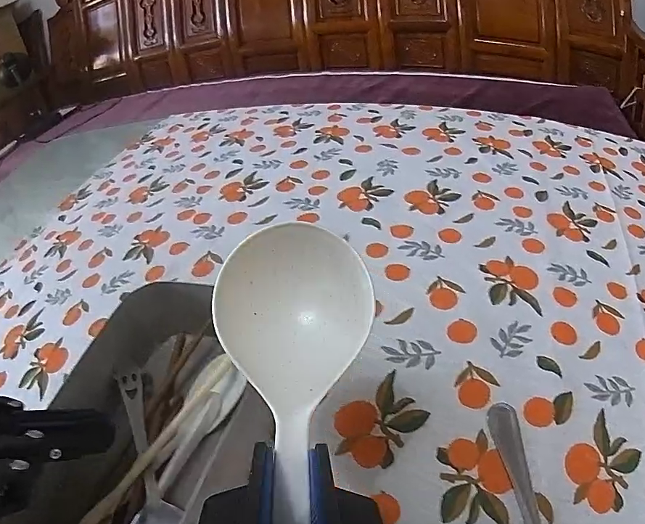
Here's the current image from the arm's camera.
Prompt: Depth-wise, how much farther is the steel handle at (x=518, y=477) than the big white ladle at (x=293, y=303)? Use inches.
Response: 2 inches

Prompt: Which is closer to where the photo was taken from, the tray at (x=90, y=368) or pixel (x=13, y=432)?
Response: pixel (x=13, y=432)

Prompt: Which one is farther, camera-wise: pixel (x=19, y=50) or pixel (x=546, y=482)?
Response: pixel (x=19, y=50)

